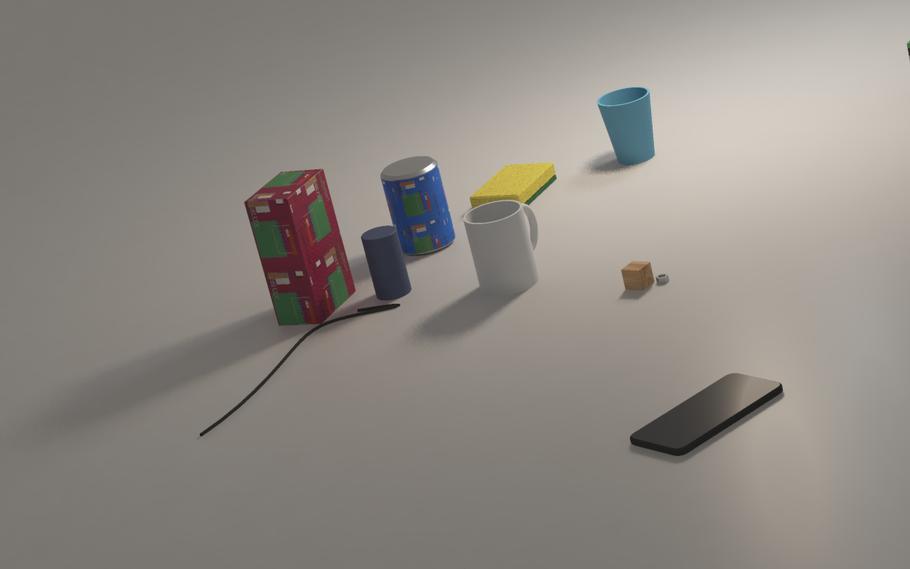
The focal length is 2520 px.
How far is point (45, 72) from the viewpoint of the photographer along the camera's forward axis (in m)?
4.538

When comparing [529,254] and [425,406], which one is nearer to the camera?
[425,406]

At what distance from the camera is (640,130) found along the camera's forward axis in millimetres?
3308

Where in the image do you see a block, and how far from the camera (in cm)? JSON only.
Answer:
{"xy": [638, 275], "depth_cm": 290.9}

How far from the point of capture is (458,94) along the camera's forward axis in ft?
12.505

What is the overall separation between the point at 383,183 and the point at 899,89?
718 mm

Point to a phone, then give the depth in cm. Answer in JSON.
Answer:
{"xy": [706, 414], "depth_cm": 254.7}

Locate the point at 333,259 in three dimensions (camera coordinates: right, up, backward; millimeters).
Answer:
(-148, 31, -3086)

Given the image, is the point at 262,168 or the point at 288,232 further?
the point at 262,168

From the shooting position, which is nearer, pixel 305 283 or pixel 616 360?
pixel 616 360

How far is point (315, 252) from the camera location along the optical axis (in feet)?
10.000

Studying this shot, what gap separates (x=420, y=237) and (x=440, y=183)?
0.072 metres

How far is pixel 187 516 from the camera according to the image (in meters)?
2.632

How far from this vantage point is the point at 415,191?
10.363 ft

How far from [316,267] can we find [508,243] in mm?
243

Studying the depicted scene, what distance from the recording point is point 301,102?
3971 mm

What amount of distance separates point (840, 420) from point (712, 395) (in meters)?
0.158

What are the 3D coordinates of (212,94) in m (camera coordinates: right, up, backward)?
(-0.398, 0.310, -4.133)

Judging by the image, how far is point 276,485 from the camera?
104.36 inches
